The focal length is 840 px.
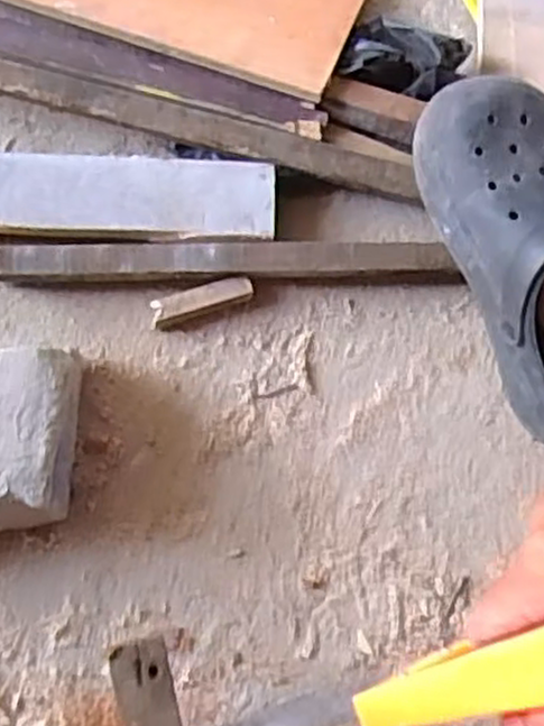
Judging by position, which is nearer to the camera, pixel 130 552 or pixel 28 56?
pixel 130 552

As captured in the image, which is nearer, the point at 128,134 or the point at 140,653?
the point at 140,653

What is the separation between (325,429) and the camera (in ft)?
2.05

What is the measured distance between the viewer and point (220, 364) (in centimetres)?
63.2

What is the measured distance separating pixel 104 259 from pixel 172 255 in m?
0.05

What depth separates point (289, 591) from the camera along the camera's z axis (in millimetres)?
589

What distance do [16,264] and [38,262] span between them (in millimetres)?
17

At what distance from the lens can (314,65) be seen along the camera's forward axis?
2.167 feet

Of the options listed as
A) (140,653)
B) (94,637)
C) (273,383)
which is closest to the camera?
(140,653)

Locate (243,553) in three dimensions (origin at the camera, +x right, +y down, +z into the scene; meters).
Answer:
(-0.020, 0.132, 0.596)

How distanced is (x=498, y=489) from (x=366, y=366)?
5.07 inches

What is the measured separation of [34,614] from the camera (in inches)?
22.59

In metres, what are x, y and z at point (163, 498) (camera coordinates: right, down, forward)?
(-0.078, 0.096, 0.602)

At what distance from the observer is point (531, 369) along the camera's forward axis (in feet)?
1.91

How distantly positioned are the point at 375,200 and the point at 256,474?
240 mm

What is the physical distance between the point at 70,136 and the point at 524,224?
369 millimetres

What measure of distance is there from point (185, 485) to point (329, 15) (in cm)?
40.2

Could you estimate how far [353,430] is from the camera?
24.64 inches

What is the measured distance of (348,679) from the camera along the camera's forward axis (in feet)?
1.88

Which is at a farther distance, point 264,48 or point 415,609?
point 264,48

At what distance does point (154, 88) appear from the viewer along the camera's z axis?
2.206 ft

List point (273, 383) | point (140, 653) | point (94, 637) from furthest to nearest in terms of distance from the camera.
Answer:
point (273, 383) → point (94, 637) → point (140, 653)

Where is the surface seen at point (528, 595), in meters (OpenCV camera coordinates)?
(0.087, 0.078, 0.296)
